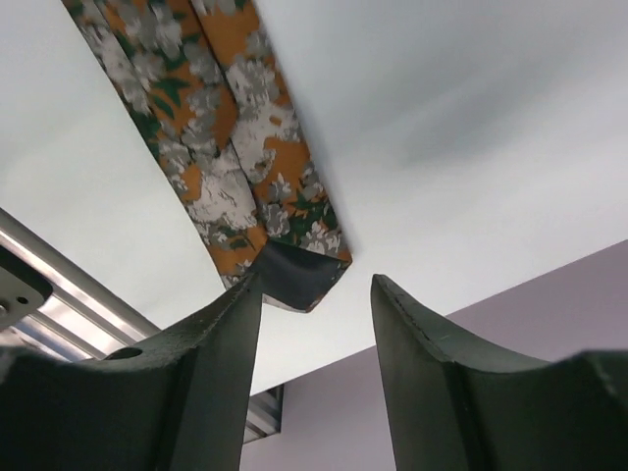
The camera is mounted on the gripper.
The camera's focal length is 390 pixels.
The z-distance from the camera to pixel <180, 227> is 22.7cm.
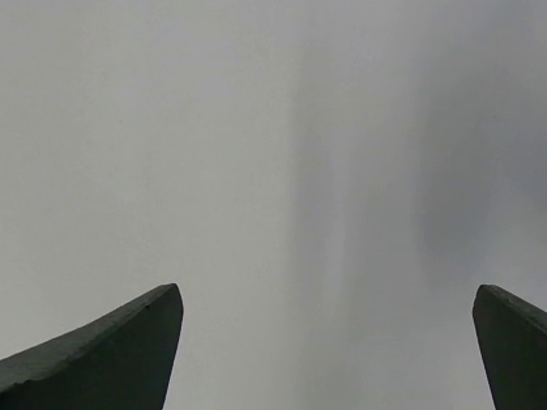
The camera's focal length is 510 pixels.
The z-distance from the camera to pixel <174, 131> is 38.0cm.
